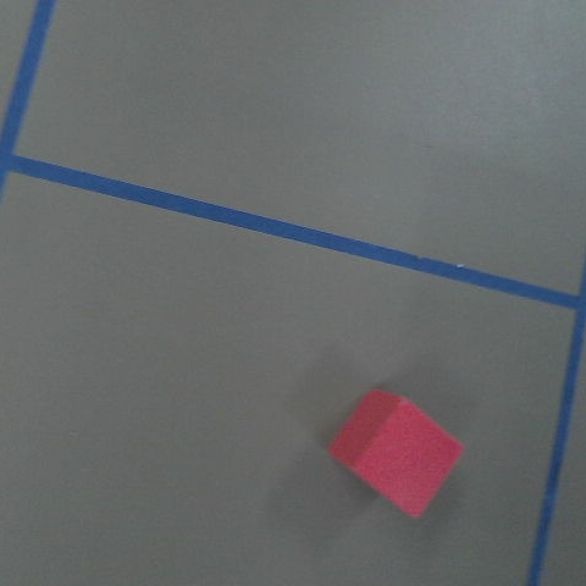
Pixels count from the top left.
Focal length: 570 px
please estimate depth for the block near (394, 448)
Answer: 32.6 centimetres.
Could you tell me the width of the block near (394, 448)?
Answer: 6.6 centimetres.
